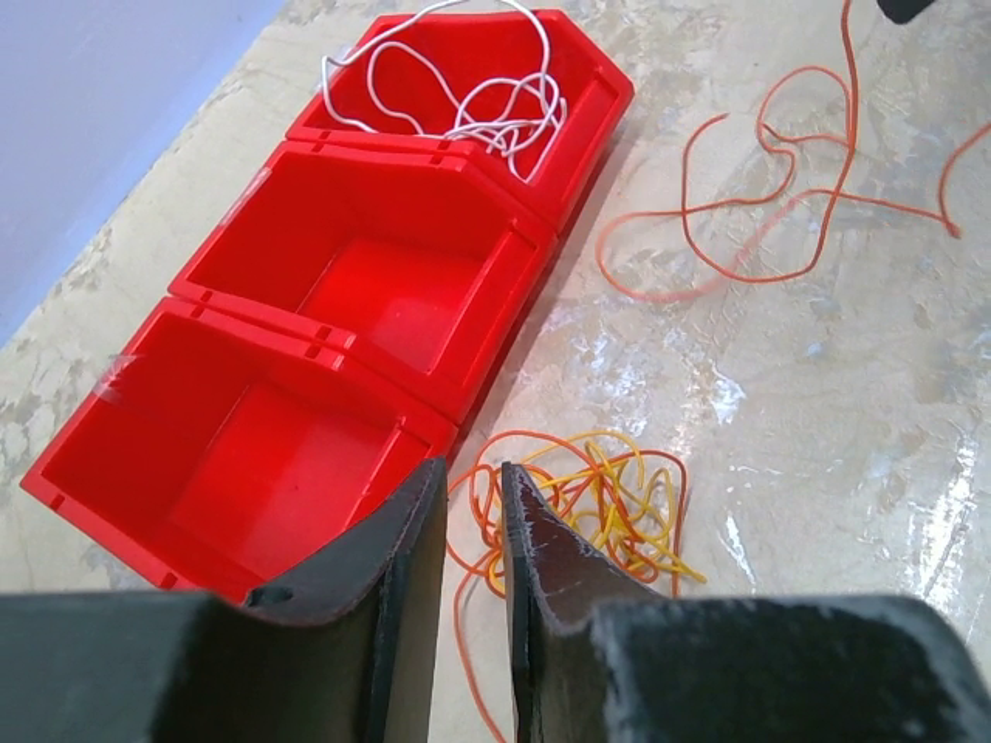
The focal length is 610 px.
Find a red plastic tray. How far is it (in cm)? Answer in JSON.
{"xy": [236, 445], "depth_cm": 36.6}
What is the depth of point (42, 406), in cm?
44.7
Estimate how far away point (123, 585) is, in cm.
34.5
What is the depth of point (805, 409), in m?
0.275
